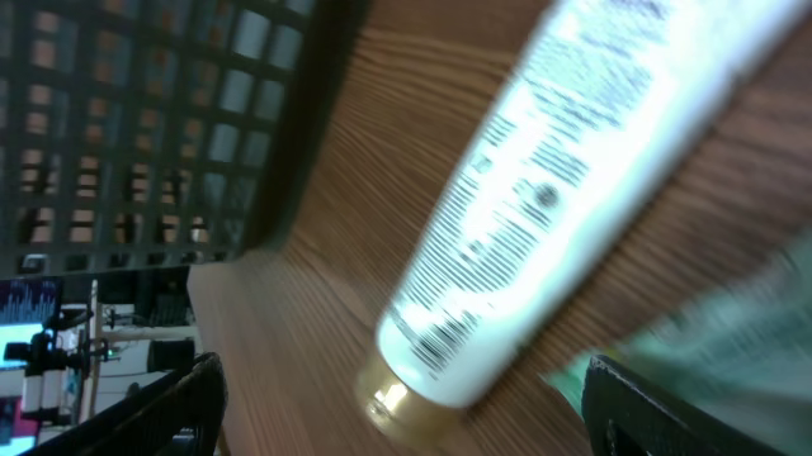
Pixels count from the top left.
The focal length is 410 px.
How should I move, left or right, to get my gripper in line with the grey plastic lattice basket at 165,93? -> Left
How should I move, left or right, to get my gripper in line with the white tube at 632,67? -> Right
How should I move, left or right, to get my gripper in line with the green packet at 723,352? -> Right
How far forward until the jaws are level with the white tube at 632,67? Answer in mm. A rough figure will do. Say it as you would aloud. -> Sixty millimetres
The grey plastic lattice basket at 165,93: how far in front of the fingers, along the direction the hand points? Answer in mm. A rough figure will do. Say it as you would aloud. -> One hundred seventy-nine millimetres
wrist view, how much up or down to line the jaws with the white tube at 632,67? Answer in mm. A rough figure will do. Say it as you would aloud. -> Sixty-four millimetres up
